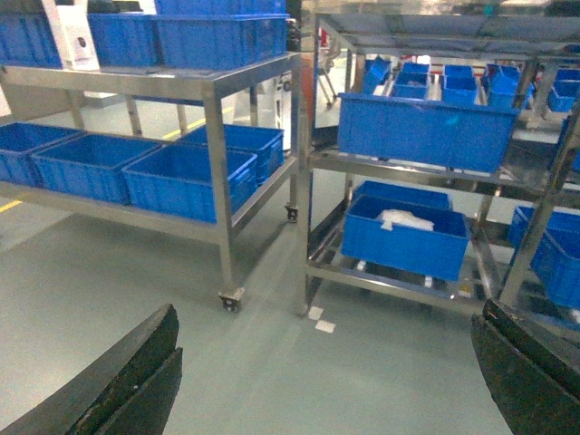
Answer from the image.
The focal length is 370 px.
The point at column 560, row 172 nearer to the lens than the point at column 159, row 203? (yes/no) Answer: Yes.
The point at column 217, row 220 nearer to the lens than the point at column 441, row 136? (yes/no) Answer: No.
In this picture, how far from the camera is the point at column 123, row 216? Answer: ~1.42 m.
How far into the scene is the point at column 231, row 63, counting from the camera? Answer: ~1.28 m.
The point at column 223, row 245: less than 2.5 m from camera? (yes/no) Answer: Yes.
